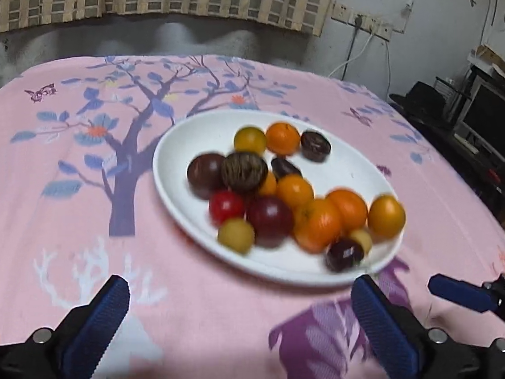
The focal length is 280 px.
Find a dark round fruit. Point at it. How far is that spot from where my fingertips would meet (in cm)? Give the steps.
Where the fingertips would meet: pixel (239, 274), depth ~ 13.1 cm
Dark round fruit: pixel (269, 216), depth ~ 20.2 cm
Ahead = object depth - fingertip depth = 20.2 - 13.1 = 7.1 cm
Right of the fingertips ~ 2.2 cm
Down from the fingertips ~ -2.5 cm
Distance = sqrt(ahead**2 + right**2 + down**2) = sqrt(7.1**2 + 2.2**2 + (-2.5)**2) = 7.8 cm
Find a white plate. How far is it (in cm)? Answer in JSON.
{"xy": [210, 131], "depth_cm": 31.3}
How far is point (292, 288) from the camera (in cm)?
19.7
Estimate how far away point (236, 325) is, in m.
0.173
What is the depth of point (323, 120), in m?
0.454
